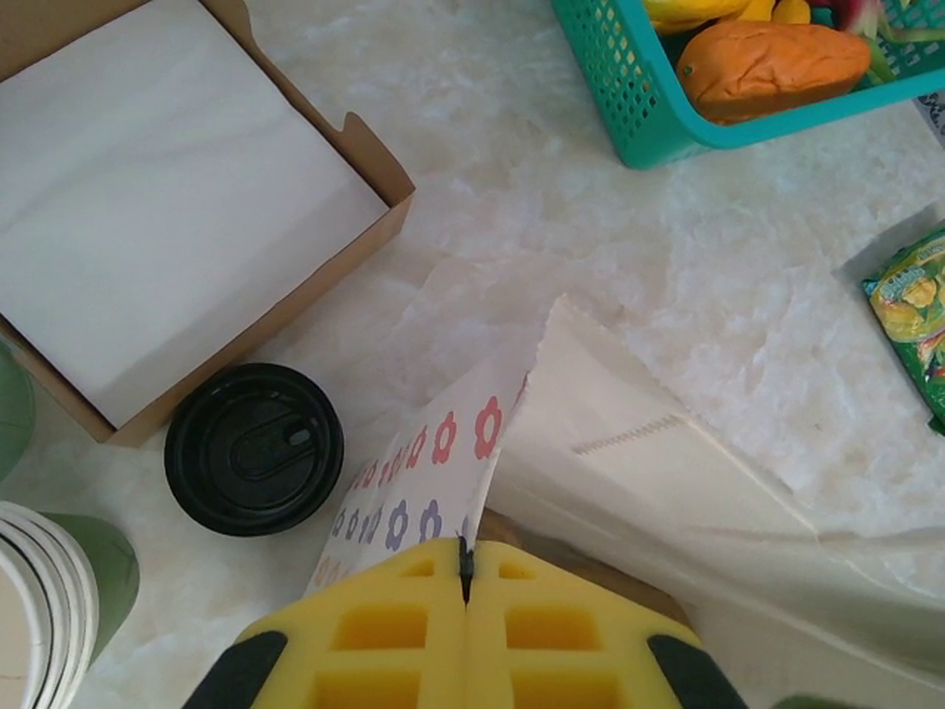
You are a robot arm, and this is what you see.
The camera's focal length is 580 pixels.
> Does the teal basket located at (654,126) sit on the left-hand side of the gripper in this picture? (Y/N)
N
> For alignment with the black lid, would you move the gripper left or right? Answer in a sentence.
With respect to the fingers, the black lid is located on the left.
> The white-topped cardboard box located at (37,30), left or right of the fingertips, and how much? Answer in a sentence.
Compared with the fingertips, the white-topped cardboard box sits off to the side by 23.3 cm to the left.
> Where is the white-topped cardboard box vertically relative to where my hand is pointing, in the wrist camera image? Answer in a sentence.
Looking through the wrist camera, the vertical separation between the gripper's forward line and the white-topped cardboard box is 9.5 cm up.
> Teleop check: in the wrist view, should I jog up or down to line up with the teal basket, and how far? Answer in a sentence.
In tool coordinates, the vertical delta from the gripper's pointing axis to the teal basket is 4.4 cm up.
